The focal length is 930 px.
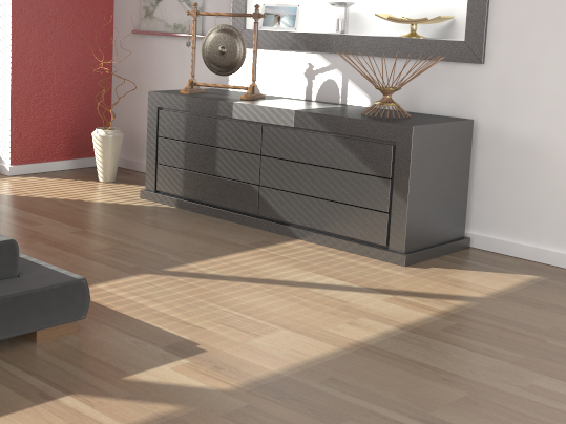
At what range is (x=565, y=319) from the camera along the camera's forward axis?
3524mm

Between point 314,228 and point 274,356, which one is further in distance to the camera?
point 314,228

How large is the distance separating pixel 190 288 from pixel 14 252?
849 mm

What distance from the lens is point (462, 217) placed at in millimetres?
4444

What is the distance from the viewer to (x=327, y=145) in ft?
14.1

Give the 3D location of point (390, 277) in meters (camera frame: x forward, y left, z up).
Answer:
(3.92, -0.43, -0.27)

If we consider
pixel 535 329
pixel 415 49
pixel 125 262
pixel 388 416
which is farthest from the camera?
pixel 415 49

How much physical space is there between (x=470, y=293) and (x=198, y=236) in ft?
4.27

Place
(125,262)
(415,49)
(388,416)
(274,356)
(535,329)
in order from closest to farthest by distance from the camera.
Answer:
1. (388,416)
2. (274,356)
3. (535,329)
4. (125,262)
5. (415,49)

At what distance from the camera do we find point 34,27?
5.58m

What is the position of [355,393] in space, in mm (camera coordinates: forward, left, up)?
(2718, -201, -510)

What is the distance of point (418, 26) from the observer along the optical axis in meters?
4.85

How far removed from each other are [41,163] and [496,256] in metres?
2.90

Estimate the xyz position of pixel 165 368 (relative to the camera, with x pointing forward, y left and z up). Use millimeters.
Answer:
(2784, 350, -465)

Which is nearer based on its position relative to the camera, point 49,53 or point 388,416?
point 388,416

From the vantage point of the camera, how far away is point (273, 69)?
519 cm

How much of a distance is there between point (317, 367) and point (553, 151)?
1.87 meters

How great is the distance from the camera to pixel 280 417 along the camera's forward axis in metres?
2.52

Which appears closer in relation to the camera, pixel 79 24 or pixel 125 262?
pixel 125 262

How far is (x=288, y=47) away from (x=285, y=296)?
1.94 m

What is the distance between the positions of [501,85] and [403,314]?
140cm

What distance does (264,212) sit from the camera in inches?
182

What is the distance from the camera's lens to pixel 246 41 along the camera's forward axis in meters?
5.27
